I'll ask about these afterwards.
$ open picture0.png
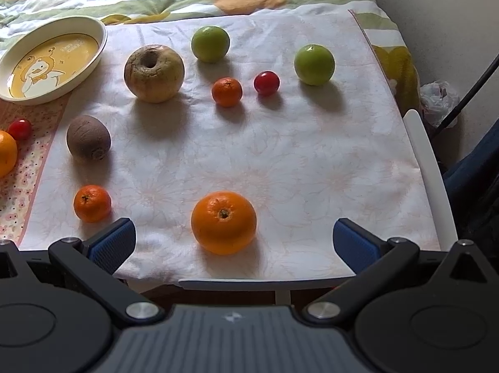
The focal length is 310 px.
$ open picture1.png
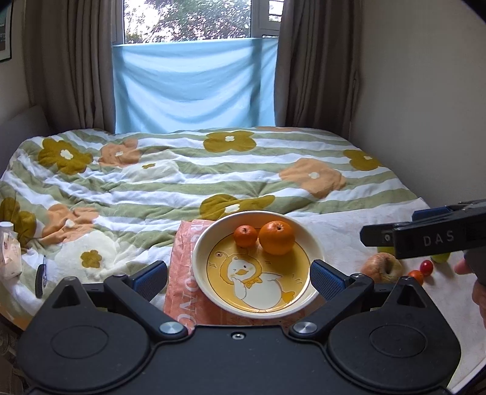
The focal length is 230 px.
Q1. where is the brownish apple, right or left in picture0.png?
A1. Left

